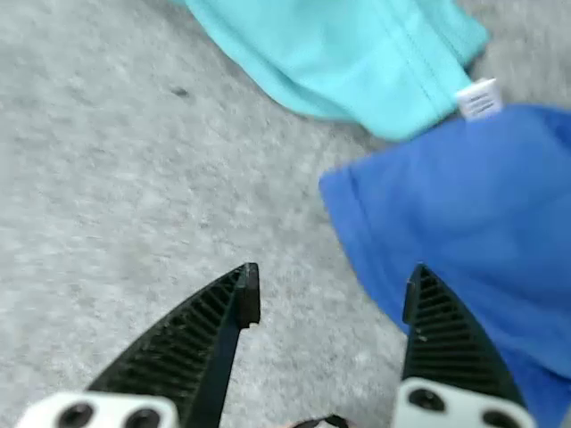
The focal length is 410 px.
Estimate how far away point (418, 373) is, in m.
0.085
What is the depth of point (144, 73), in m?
0.204
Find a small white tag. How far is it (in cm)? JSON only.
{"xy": [480, 100], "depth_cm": 18.0}
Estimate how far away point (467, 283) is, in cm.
18.9
